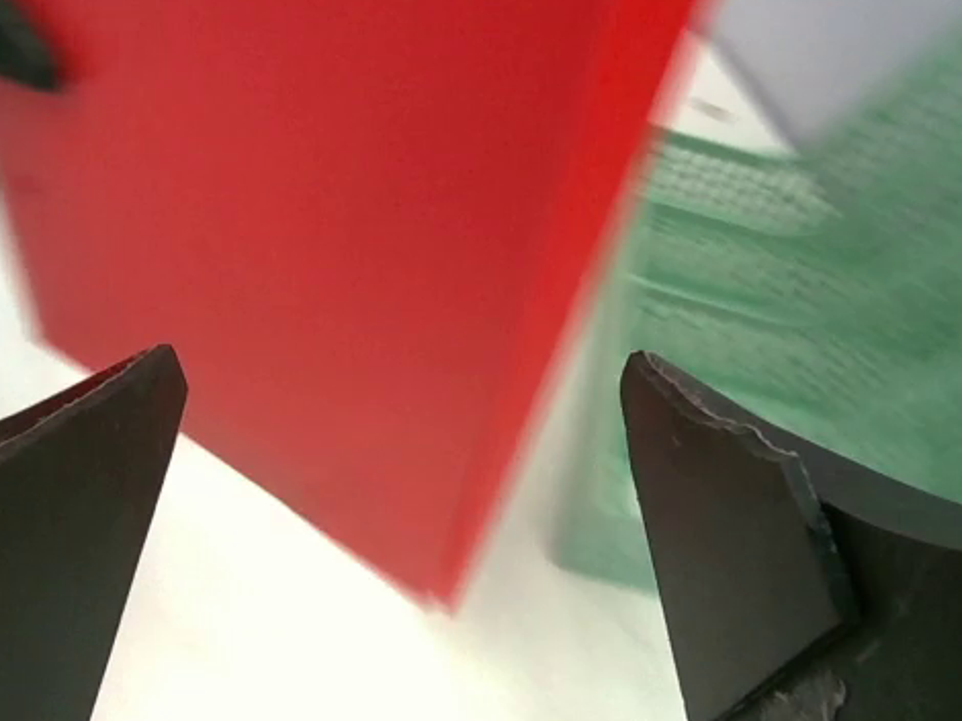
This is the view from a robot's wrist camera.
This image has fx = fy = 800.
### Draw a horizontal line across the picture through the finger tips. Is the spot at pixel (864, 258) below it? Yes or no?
No.

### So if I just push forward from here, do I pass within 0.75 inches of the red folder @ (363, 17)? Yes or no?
No.

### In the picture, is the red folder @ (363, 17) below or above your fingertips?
Above.

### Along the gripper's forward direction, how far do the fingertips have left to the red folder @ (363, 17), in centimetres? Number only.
7

